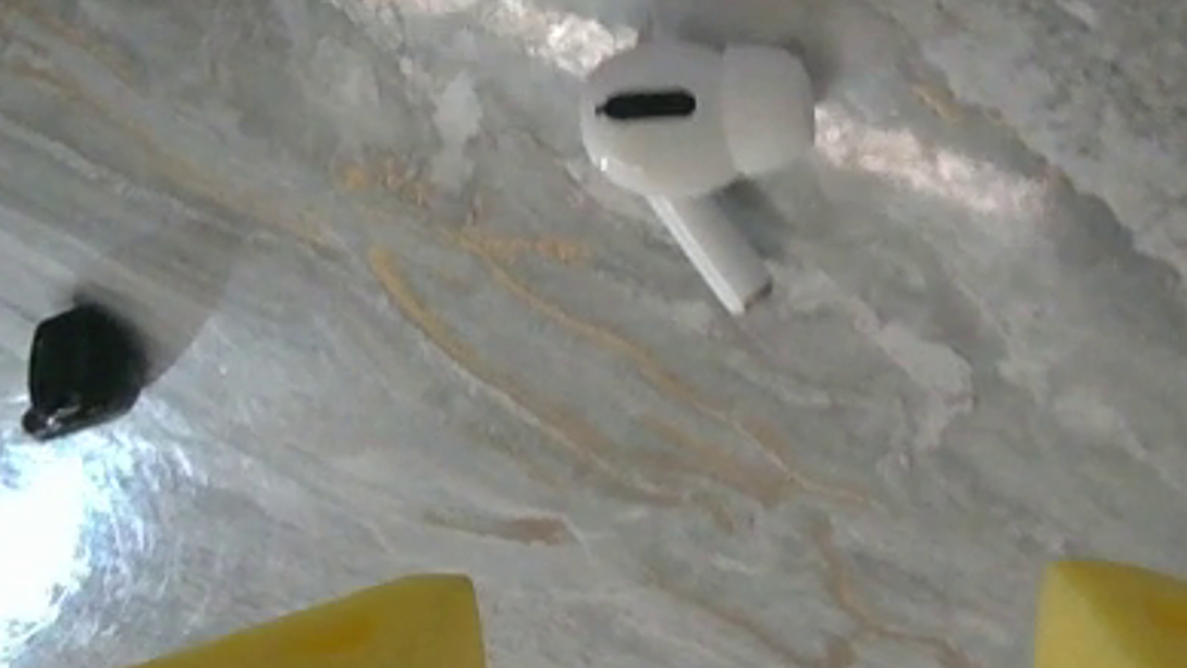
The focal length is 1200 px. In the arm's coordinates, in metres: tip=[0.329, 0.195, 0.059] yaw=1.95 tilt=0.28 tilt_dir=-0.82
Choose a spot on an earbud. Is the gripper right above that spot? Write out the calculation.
Earbud: pixel (697, 117)
Spot straight below the gripper: (862, 278)
Error right in the image: about -0.013 m
Error up in the image: about 0.026 m
Image right, in the arm's axes = (cos(yaw), sin(yaw)) = (cos(1.95), sin(1.95)) = (-0.370, 0.929)
Image up, in the arm's axes = (-sin(yaw), cos(yaw)) = (-0.929, -0.370)
Move = error right * image right + error up * image up = -0.013 * (-0.370, 0.929) + 0.026 * (-0.929, -0.370) = (-0.019, -0.022) m
New position = tip + move = (0.329, 0.195) + (-0.019, -0.022) = (0.310, 0.173) m
Distance to move = sqrt((-0.019)^2 + (-0.022)^2) = 0.029 m
Lined up (within 0.02 m)? 0.029 >= 0.02, so no
